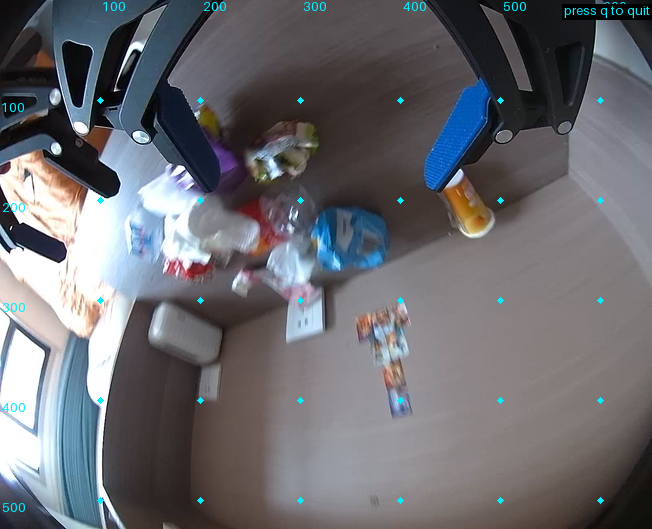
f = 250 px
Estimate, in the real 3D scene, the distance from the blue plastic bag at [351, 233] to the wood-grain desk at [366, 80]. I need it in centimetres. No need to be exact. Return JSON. {"value_cm": 17}
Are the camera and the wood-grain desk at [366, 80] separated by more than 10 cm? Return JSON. {"value": true}
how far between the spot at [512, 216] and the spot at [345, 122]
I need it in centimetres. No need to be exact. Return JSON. {"value_cm": 29}
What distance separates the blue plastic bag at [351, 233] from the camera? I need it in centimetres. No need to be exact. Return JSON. {"value_cm": 28}
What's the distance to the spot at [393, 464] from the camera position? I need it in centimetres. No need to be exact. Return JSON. {"value_cm": 22}
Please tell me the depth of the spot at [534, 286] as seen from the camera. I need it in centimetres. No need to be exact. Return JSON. {"value_cm": 24}
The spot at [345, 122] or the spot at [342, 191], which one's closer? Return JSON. {"value": "spot at [345, 122]"}
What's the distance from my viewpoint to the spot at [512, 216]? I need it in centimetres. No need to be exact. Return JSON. {"value_cm": 31}
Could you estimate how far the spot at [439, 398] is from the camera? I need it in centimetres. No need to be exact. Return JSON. {"value_cm": 24}
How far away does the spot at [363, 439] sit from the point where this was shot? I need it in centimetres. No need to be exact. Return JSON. {"value_cm": 26}
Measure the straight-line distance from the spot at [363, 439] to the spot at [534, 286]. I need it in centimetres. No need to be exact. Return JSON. {"value_cm": 30}
